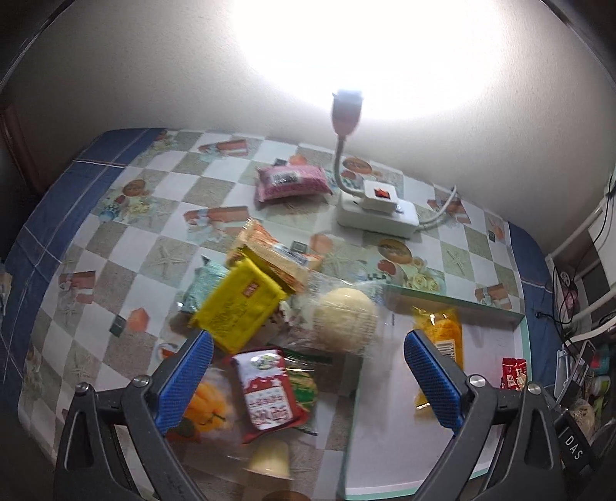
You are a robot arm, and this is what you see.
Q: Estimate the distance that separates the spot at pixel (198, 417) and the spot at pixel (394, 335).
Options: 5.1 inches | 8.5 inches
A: 8.5 inches
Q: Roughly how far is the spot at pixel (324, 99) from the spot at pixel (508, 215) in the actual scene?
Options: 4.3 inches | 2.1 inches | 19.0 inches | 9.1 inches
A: 19.0 inches
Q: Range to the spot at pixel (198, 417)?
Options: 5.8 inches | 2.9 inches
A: 5.8 inches
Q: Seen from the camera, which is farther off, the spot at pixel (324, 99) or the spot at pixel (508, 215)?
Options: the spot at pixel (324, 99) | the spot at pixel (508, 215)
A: the spot at pixel (508, 215)
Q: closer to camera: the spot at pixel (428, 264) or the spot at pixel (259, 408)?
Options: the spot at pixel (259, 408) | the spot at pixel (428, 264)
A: the spot at pixel (259, 408)
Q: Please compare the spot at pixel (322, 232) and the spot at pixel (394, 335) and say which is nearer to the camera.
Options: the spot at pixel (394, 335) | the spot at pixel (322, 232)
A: the spot at pixel (394, 335)
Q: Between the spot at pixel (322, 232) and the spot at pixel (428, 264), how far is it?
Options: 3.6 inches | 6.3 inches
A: 6.3 inches
